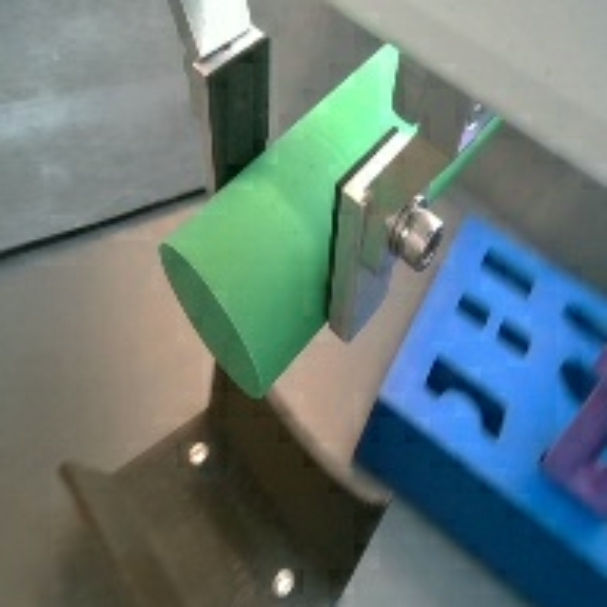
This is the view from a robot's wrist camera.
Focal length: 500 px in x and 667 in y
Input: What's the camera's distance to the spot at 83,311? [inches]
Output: About 13.6 in.
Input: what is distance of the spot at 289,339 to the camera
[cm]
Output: About 13.2 cm.
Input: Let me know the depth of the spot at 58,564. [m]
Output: About 0.242 m.
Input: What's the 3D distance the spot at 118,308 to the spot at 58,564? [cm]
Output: About 15.2 cm.
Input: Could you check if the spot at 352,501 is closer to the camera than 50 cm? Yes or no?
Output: Yes.
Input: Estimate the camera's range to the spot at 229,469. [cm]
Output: About 29.5 cm.
